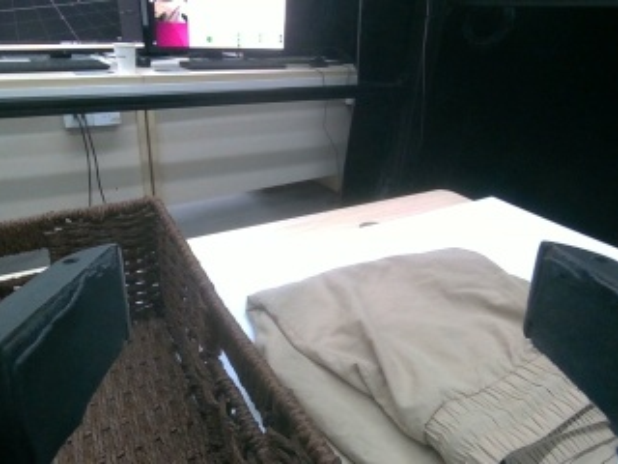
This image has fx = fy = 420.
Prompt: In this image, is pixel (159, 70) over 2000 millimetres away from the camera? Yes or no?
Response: no

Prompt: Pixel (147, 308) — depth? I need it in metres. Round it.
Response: about 0.39 metres

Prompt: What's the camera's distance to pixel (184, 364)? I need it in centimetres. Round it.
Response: about 34 centimetres

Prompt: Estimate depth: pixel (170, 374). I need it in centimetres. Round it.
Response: about 33 centimetres

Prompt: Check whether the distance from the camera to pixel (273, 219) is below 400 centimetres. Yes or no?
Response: yes

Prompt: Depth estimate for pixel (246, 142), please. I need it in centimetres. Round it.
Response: about 171 centimetres

